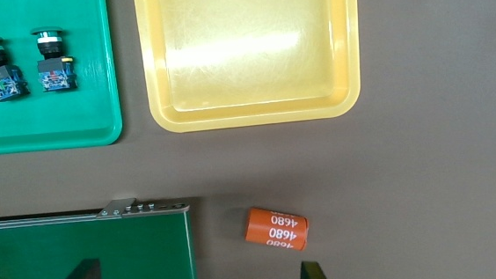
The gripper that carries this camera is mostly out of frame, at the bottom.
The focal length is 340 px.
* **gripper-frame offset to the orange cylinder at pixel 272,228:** right: 3 inches, down: 3 inches, forward: 11 inches
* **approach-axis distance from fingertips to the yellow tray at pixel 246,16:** 12 inches
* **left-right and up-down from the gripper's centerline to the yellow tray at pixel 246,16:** right: 2 inches, up: 8 inches
